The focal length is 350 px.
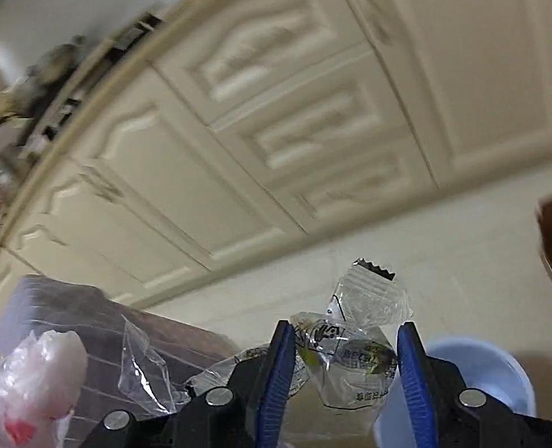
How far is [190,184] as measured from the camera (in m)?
0.939

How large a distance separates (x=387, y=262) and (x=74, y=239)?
110.5 centimetres

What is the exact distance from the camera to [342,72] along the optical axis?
666 mm

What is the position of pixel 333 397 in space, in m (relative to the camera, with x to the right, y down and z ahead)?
(0.019, 0.065, 0.118)

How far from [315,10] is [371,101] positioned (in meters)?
0.240

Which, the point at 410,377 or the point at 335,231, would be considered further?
the point at 335,231

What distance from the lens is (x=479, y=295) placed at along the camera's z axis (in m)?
0.726

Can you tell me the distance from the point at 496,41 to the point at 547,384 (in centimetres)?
73.7

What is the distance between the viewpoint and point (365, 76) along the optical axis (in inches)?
26.18

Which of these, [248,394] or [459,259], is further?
[459,259]

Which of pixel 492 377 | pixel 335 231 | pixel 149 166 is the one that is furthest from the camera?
pixel 335 231

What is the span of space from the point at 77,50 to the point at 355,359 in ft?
4.642

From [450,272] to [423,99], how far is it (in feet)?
1.444

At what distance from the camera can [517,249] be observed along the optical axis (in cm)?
72.5

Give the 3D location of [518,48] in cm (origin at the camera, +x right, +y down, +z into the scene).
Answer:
(48.4, -38.9, 54.1)

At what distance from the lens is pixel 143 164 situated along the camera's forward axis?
0.890 m

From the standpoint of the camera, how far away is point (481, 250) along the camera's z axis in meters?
0.787

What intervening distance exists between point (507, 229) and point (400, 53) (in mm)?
532

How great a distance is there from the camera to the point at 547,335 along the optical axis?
566 mm

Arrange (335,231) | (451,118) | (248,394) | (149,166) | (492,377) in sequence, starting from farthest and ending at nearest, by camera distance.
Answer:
(335,231) → (149,166) → (451,118) → (492,377) → (248,394)

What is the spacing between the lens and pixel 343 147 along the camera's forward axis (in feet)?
2.663

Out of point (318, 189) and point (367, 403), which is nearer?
point (367, 403)

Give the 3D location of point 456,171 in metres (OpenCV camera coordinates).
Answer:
(0.466, -0.146, 0.825)
